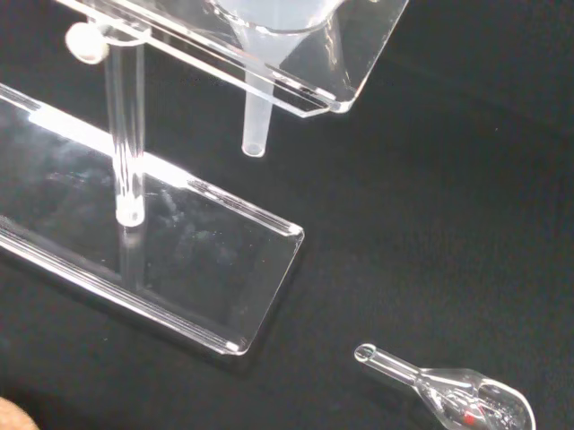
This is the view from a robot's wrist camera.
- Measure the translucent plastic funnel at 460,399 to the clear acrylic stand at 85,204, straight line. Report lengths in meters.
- 0.251 meters
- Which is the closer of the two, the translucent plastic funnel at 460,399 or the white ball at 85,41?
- the white ball
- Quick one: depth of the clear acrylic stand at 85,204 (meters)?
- 0.340 meters
